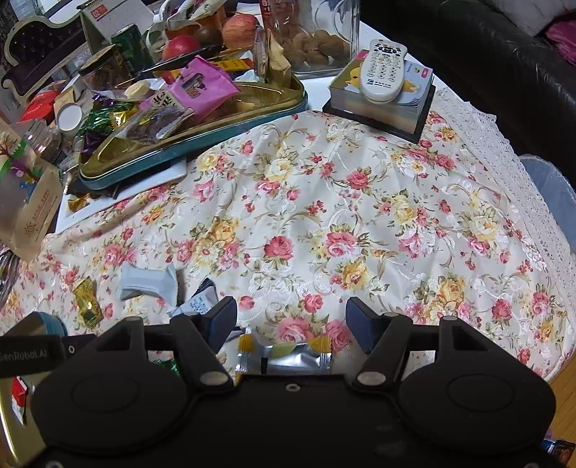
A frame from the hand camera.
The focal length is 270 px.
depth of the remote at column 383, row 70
Around 0.252 m

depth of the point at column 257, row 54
Around 0.268 m

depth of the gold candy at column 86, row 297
Around 0.225 m

